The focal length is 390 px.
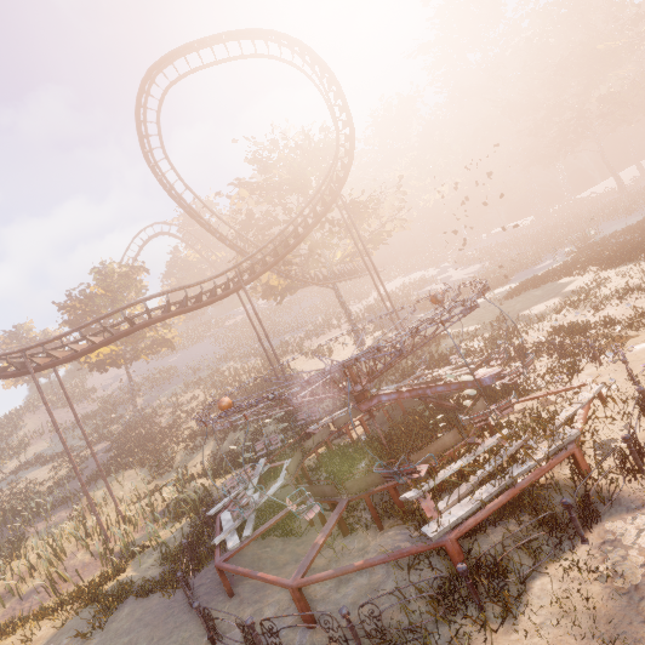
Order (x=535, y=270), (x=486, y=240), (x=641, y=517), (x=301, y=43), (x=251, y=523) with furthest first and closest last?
(x=486, y=240) → (x=535, y=270) → (x=301, y=43) → (x=251, y=523) → (x=641, y=517)

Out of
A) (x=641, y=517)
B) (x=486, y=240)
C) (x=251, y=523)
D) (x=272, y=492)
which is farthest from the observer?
(x=486, y=240)

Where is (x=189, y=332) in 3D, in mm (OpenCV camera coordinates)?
(-26474, 1875, 77415)

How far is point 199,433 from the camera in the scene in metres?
28.3

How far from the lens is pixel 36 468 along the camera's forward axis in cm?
3697

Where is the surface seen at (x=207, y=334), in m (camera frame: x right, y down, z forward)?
(-22.22, 2.06, 75.31)

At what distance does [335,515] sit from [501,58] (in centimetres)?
8166

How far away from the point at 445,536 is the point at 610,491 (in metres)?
3.10

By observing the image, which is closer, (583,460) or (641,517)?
(641,517)

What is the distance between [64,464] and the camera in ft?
114

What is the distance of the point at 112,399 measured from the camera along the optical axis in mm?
48298

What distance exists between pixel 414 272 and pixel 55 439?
52.9 meters

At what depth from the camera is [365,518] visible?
33.3ft

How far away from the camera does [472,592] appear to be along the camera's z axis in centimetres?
601

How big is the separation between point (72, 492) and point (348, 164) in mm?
27375

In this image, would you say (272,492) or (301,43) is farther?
(301,43)

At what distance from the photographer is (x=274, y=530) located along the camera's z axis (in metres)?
12.7

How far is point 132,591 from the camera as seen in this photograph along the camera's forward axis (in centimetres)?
1234

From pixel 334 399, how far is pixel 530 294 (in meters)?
14.6

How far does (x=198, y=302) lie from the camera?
20999mm

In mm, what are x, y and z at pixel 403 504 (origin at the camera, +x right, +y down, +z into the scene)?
(1965, 4421, 9628)

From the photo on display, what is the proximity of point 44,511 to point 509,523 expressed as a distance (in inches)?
1164

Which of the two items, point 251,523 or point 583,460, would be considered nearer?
point 583,460
